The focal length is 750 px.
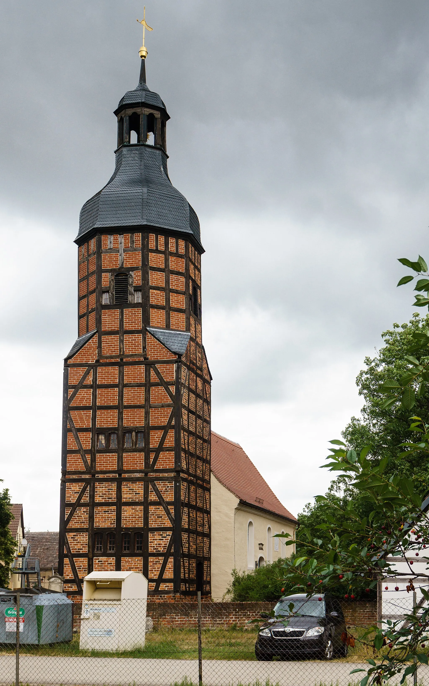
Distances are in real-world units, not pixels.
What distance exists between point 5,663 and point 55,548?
40.5m

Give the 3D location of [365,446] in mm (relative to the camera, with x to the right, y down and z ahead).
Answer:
(665, 459, 3326)

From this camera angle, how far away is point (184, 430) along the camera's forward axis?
80.4 feet

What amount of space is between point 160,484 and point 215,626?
576cm

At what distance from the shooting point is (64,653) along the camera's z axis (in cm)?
1446

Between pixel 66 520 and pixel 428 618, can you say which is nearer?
pixel 428 618

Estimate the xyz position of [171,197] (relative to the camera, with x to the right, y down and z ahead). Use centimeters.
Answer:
(-154, -520, 2686)

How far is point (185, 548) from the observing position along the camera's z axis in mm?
23703

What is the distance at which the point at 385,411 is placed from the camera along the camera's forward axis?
2580 centimetres

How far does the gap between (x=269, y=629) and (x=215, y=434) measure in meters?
26.0

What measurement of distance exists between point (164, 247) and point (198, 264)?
2.07m

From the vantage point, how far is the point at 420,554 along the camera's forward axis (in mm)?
14453

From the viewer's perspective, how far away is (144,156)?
1100 inches

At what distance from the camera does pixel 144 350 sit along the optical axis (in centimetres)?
2481

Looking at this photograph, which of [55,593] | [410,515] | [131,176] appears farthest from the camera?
[131,176]

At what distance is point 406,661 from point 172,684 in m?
7.24

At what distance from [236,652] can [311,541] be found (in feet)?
34.2

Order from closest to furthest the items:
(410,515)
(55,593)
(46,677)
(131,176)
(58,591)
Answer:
(410,515), (46,677), (55,593), (58,591), (131,176)

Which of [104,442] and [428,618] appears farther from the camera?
[104,442]

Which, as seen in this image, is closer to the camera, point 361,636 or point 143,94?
point 361,636

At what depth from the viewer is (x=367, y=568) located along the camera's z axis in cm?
371

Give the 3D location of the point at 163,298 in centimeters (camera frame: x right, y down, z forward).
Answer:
(-173, -150, 2545)

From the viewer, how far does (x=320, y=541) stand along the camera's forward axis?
12.9 feet
